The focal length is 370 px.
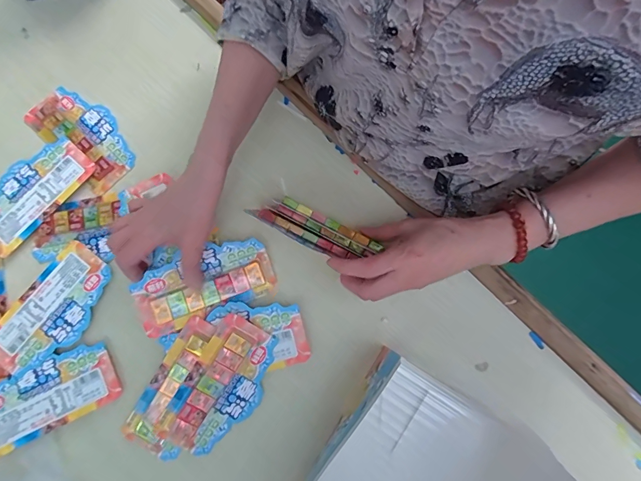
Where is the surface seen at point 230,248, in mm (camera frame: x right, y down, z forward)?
(-100, 8, 407)

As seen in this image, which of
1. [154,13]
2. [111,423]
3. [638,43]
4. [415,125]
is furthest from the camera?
[154,13]

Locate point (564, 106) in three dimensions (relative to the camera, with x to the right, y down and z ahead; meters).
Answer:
(0.138, -0.076, 0.215)

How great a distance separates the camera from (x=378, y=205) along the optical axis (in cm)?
43.2

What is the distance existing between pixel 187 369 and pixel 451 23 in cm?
37.1

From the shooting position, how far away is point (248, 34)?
33.7cm

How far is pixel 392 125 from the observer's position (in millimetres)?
312

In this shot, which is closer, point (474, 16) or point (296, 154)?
point (474, 16)

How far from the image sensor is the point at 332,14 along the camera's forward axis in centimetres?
25.8

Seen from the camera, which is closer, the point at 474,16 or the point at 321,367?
the point at 474,16

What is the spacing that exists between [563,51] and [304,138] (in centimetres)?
30.4

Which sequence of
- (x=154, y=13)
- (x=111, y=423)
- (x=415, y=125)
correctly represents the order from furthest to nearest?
(x=154, y=13) > (x=111, y=423) > (x=415, y=125)

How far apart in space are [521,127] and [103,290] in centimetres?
42.4

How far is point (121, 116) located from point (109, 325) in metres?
0.253

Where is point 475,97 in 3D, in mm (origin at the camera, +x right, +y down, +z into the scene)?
(95, -87, 231)

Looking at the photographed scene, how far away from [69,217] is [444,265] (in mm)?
415

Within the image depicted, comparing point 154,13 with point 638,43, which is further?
point 154,13

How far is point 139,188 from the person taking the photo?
1.379ft

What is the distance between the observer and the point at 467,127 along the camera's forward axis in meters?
0.260

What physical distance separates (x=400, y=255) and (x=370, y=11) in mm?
190

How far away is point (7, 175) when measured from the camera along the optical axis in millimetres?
423

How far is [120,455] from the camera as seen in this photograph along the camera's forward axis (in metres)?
0.373

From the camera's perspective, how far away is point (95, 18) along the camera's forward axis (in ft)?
1.574
